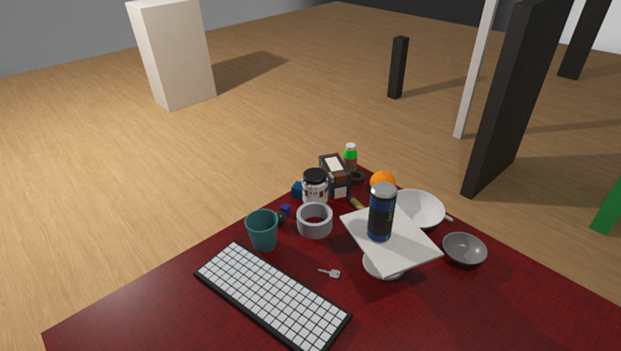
How far back is point (529,253) relative to the cup located at (262,223), as seen by the camera?
79.3 centimeters.
How far does point (396,178) lie from the point of view of this shot?
220.7 centimeters.
Depth of point (250,236) from the viewer?
86.8 centimeters.
am i right that the keyboard located at (274,299) is further from camera than the box located at (336,175)
No.
Let me know the depth of point (318,331).
71.1 centimeters.
If I'm looking through this camera, how far away is point (568,275)?
160.7 centimeters.
In this image, which is closer: point (375,176) or point (353,121)?
Point (375,176).
